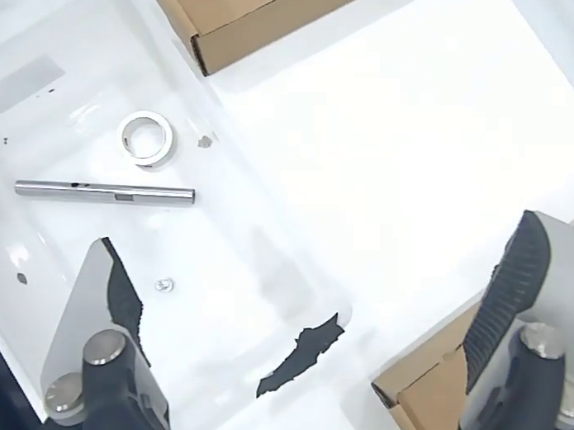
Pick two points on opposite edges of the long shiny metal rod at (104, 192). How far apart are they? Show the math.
Physical size ≈ 15.5 cm
Edge pixels: (14, 187), (194, 198)
Apparent size = √((194 − 14)² + (198 − 187)²) = 180 px
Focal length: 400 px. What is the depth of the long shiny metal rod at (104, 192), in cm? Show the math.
Distance = focal length × physical size ÷ apparent size = 400 × 15.5 ÷ 180 = 34.4 cm
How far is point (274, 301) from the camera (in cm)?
35.9
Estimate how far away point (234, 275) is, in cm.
35.8
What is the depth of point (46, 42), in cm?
36.1
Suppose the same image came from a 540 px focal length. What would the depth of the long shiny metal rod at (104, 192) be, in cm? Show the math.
Distance = focal length × physical size ÷ apparent size = 540 × 15.5 ÷ 180 = 46.5 cm
